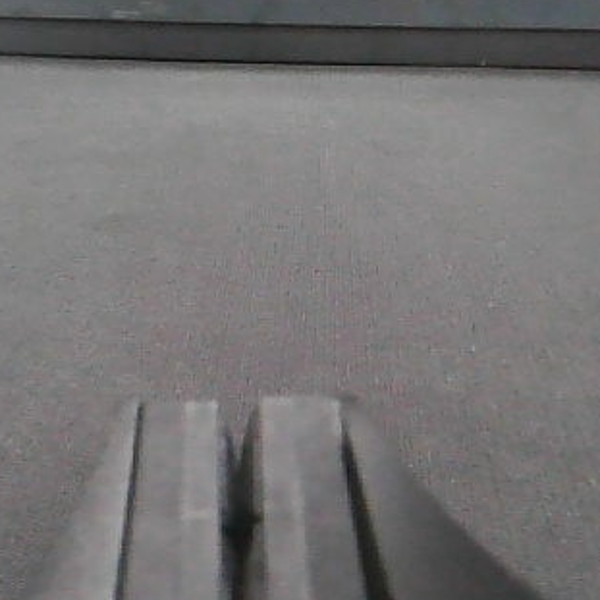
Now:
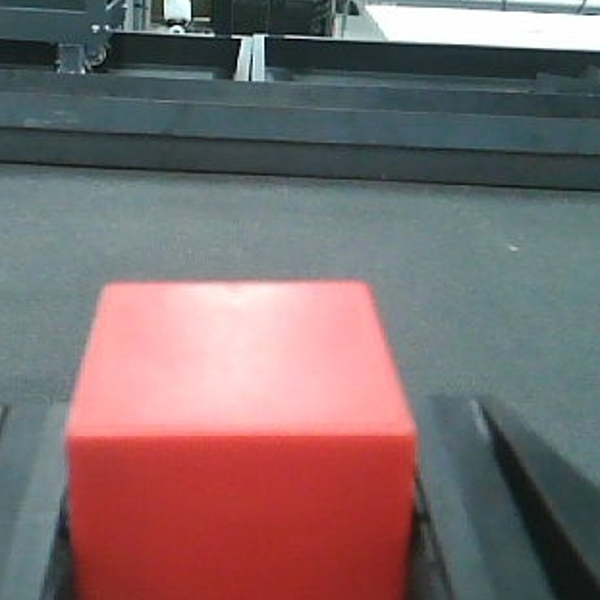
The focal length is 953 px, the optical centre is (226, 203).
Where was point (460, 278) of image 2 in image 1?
[568, 141]
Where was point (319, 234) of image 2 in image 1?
[415, 108]
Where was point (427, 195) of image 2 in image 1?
[530, 78]
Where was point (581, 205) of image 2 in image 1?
out of view
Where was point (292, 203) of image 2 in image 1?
[386, 86]
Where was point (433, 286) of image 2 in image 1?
[539, 147]
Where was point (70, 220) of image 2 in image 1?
[159, 100]
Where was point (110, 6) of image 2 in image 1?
out of view
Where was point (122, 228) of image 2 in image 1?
[211, 106]
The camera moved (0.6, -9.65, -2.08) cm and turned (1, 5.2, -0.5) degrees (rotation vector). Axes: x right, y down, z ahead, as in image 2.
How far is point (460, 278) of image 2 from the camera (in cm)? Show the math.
Same point in image 1: (568, 141)
Lens distortion: small
Corrected for the turn = (568, 141) rotated by (-1, -5.2, 0.5) degrees = (473, 162)
Parallax in y = 162 - 278 = -116 px
Pixels from centre = 162 - 203 = -41 px
Depth = (focal length × move down - pixels from centre × move ahead) / parallax = (953 × (-9.65) - (-41) × (-2.08)) / (-116) = (-9196.45 - 85.28) / (-116) = -9281.73 / (-116) = 80.0 cm
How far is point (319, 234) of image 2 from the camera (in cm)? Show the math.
Same point in image 1: (415, 108)
Lens distortion: small
Corrected for the turn = (415, 108) rotated by (-1, -5.2, 0.5) degrees = (327, 127)
Parallax in y = 127 - 234 = -107 px
Pixels from centre = 127 - 203 = -76 px
Depth = (focal length × move down - pixels from centre × move ahead) / parallax = (953 × (-9.65) - (-76) × (-2.08)) / (-107) = (-9196.45 - 158.08) / (-107) = -9354.53 / (-107) = 87.4 cm
